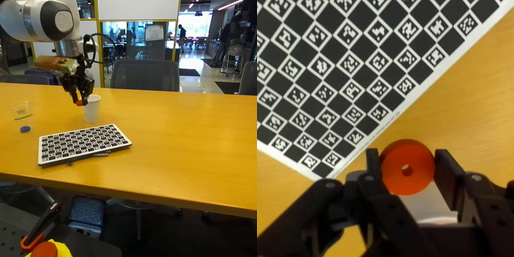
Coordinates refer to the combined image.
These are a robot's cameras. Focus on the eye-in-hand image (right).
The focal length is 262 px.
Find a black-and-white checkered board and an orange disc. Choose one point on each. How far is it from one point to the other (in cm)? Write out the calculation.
Black-and-white checkered board: at (309, 79), depth ≈ 25.8 cm
Orange disc: at (408, 155), depth ≈ 16.2 cm
Difference in the image plane ≈ 10.4 cm
Depth difference = 25.8 - 16.2 = 9.6 cm
Total distance = sqrt(difference in the image plane^2 + depth difference^2) = sqrt(10.4^2 + 9.6^2) = 14.2 cm
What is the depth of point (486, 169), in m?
0.336
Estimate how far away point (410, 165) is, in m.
0.164
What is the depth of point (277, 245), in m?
0.084
